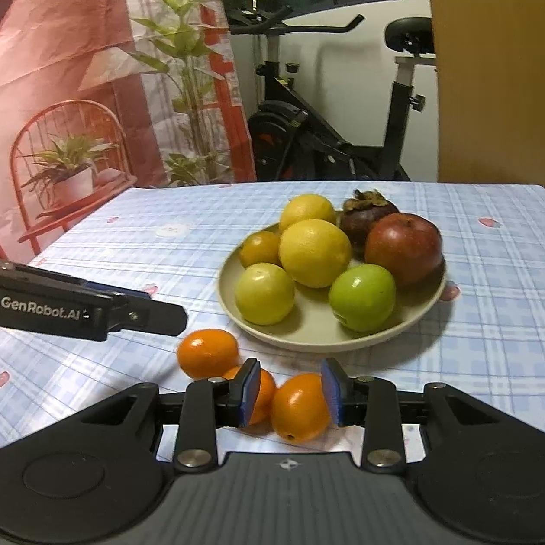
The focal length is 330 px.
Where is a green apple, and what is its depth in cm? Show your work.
Position in the image: (364, 294)
Edges: (329, 298), (395, 298)
Apparent size = 395 - 329 = 66 px
Physical size: about 4.5 cm
Depth = focal length * physical size / apparent size = 330 * 4.5 / 66 = 22.5 cm
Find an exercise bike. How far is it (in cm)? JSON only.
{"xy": [294, 143], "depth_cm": 119.1}
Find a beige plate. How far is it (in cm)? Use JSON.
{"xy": [311, 327], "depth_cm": 24.5}
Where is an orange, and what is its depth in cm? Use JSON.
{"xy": [299, 407], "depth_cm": 16.3}
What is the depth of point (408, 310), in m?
0.228
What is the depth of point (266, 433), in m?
0.181
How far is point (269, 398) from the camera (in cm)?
17.9
